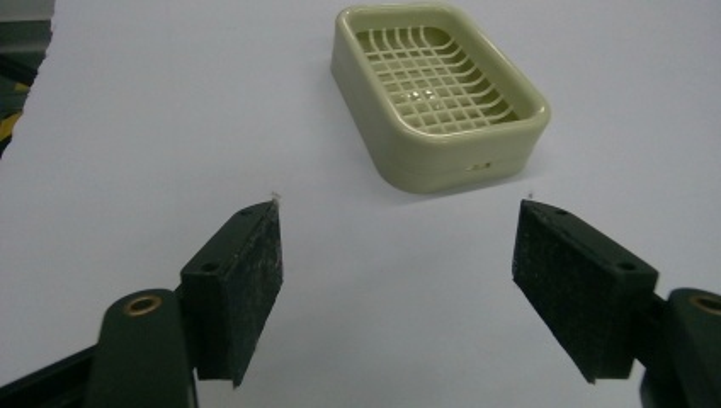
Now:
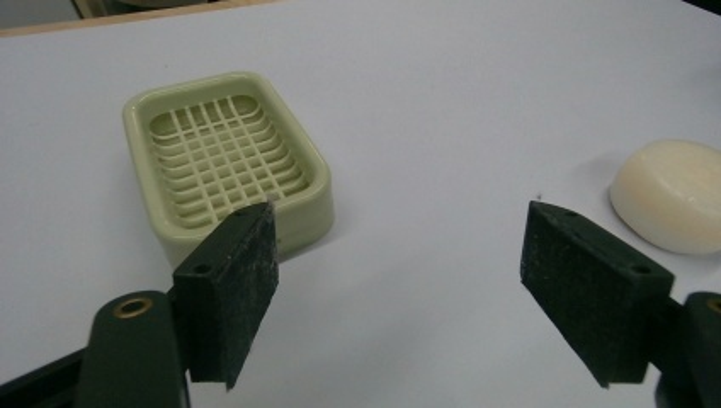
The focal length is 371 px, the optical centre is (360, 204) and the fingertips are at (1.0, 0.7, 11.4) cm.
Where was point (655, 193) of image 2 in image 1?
out of view
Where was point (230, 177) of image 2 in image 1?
[436, 99]
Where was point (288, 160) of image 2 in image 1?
[491, 93]
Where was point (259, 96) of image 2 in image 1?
[454, 29]
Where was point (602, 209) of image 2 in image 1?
out of view
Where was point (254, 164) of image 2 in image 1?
[455, 91]
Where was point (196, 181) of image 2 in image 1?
[404, 96]
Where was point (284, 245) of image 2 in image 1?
[485, 173]
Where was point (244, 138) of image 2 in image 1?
[440, 67]
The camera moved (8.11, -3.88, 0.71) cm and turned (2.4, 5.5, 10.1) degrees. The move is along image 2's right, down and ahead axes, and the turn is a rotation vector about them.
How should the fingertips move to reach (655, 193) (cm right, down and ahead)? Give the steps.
Same point in image 1: out of view, so can't triangulate
Estimated depth: about 19.3 cm
Right of the camera: about 15.5 cm
Down from the camera: about -0.6 cm
From the fingertips = (right, down, depth) - fingertips = (15.5, -0.6, 19.3) - (1.0, 0.7, 11.4) = (14.5, -1.3, 7.9) cm
Between the fingers? no
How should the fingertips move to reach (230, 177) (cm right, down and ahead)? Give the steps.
Same point in image 1: (436, 99)
Lens distortion: small
Corrected for the turn = (436, 99) rotated by (-2.4, -5.5, -10.1) degrees = (381, 108)
Disparity in x = 381 - 230 = 151 px
Pixels from centre = 381 - 360 = 21 px
Depth = (focal length * move right - pixels from centre * move ahead) / disparity = (371 * 8.11 - 21 * 0.71) / 151 = (3008.81 - 14.91) / 151 = 2993.9 / 151 = 19.8 cm
Right of the camera = (x - centre x) * depth / focal length = (230 - 360) * 19.8 / 371 = -6.9 cm
Down from the camera = (y - centre y) * depth / focal length = (177 - 204) * 19.8 / 371 = -1.4 cm
From the fingertips = (right, down, depth) - fingertips = (-6.9, -1.4, 19.8) - (1.0, 0.7, 11.4) = (-7.9, -2.1, 8.4) cm
Between the fingers? no
